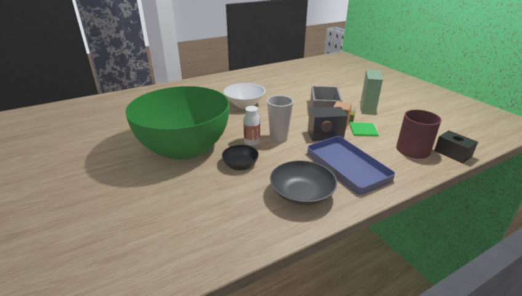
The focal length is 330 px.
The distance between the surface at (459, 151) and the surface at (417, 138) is 11 cm.
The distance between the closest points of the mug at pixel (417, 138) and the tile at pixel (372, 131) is 5 cm.
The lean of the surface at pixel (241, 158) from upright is 90°.
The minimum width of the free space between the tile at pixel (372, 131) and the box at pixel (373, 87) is 7 cm.
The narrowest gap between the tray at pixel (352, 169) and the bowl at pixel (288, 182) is 3 cm.
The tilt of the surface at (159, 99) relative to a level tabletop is 82°.
